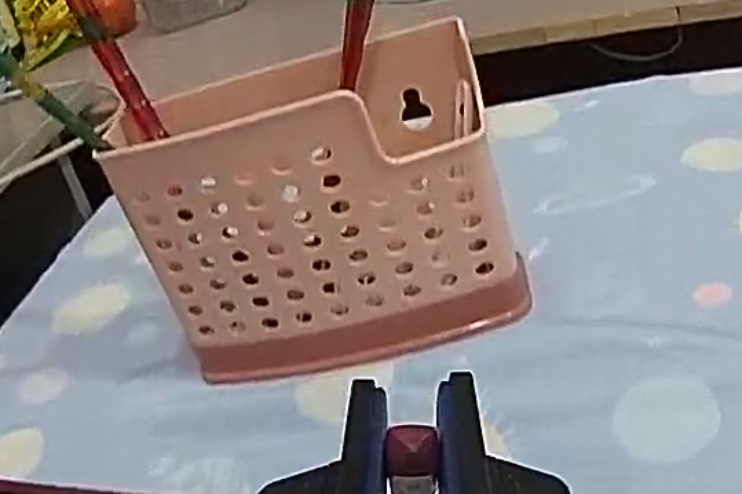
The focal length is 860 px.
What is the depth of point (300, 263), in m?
0.413
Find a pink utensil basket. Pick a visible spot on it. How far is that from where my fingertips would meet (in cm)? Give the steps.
Where the fingertips would meet: at (420, 431), depth ≈ 12.9 cm
Pink utensil basket: at (311, 224), depth ≈ 40.1 cm
Ahead = object depth - fingertip depth = 40.1 - 12.9 = 27.2 cm
Right of the fingertips ≈ -4.9 cm
Down from the fingertips ≈ -2.3 cm
Total distance = √(ahead² + right² + down²) = √(27.2² + (-4.9)² + (-2.3)²) = 27.7 cm
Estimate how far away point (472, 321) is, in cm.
43.3
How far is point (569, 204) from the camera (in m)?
0.510
